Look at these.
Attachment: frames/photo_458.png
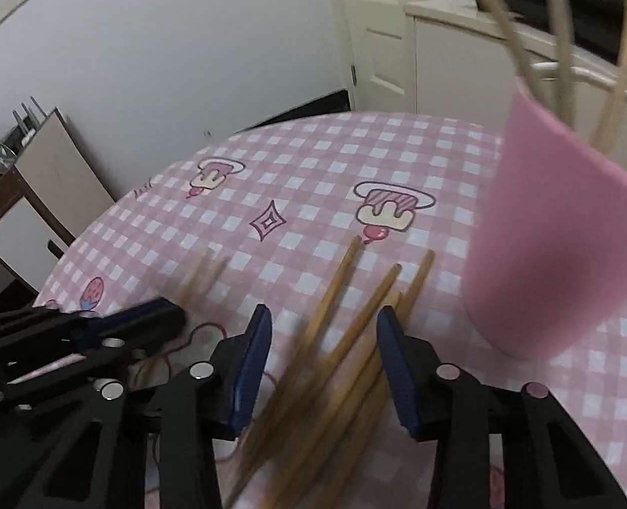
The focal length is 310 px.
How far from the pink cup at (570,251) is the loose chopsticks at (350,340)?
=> My estimate is 0.102 meters.
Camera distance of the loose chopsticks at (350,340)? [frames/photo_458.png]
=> Roughly 0.141 meters from the viewpoint.
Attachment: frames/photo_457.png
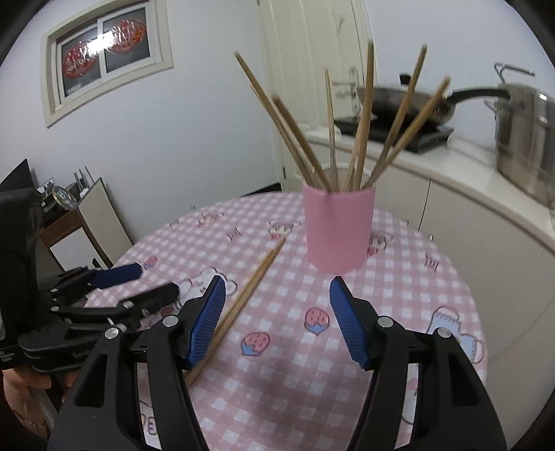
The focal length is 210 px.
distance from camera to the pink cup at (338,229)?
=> I'd estimate 0.210 meters.
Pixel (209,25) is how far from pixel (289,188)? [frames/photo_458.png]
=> Roughly 1.305 meters.
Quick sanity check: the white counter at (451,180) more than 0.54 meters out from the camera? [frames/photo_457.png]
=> Nope
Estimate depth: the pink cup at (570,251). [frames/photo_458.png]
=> Looks like 0.064 meters.
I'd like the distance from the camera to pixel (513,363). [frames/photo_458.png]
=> 0.117 meters.
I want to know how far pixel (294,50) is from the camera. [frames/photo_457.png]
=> It's 1.004 meters away.
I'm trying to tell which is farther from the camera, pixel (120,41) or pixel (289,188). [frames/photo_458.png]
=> I think pixel (120,41).
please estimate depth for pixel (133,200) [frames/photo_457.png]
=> Roughly 1.325 meters from the viewpoint.
